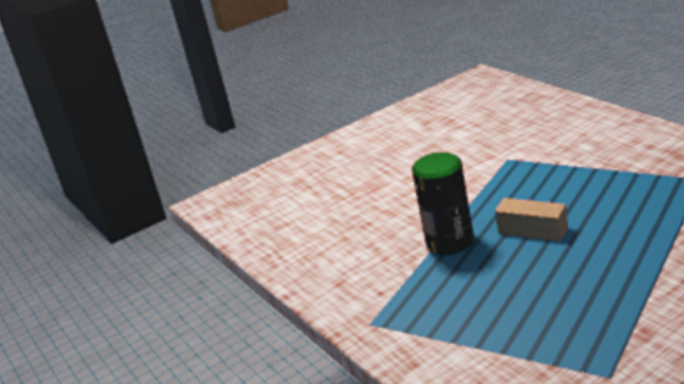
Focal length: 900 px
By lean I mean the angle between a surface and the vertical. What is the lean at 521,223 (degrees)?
approx. 1°

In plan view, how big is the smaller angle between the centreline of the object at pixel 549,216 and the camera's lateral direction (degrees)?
approx. 31°

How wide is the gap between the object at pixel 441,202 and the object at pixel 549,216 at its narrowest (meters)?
approx. 0.032 metres

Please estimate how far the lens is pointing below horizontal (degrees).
approx. 28°

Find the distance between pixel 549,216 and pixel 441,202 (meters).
approx. 0.141 metres

